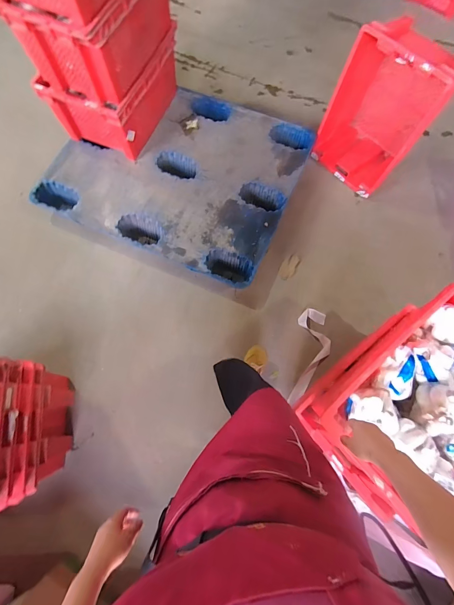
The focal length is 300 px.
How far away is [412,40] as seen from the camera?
1232 millimetres

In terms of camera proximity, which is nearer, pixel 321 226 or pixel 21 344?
pixel 21 344

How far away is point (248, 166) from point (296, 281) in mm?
649

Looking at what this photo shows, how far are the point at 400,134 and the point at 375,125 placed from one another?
0.143m

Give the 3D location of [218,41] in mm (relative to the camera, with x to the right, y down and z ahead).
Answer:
(-58, -1775, 2070)

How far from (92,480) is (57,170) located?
1491 millimetres

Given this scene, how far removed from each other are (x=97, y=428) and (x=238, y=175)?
1.385 m

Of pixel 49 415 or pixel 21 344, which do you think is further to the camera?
pixel 21 344

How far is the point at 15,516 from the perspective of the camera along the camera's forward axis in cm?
131.8

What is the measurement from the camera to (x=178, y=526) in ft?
1.487

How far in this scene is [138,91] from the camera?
53.46 inches

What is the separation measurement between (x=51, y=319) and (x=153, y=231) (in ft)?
2.174

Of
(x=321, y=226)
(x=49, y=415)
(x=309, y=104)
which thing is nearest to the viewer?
(x=49, y=415)

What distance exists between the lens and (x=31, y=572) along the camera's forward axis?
1245mm

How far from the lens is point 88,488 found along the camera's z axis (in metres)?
1.252

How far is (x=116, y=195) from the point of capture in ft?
5.045

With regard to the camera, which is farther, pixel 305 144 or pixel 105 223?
pixel 305 144

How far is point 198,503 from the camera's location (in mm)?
462

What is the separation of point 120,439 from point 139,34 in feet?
5.481

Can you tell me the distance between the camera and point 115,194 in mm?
1541

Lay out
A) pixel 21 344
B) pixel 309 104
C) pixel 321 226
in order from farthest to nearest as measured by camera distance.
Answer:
pixel 309 104, pixel 321 226, pixel 21 344

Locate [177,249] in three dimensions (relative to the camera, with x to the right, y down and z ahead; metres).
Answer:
(-0.235, -0.251, 1.447)

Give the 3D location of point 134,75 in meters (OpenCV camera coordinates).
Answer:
(-0.394, -0.968, 1.298)
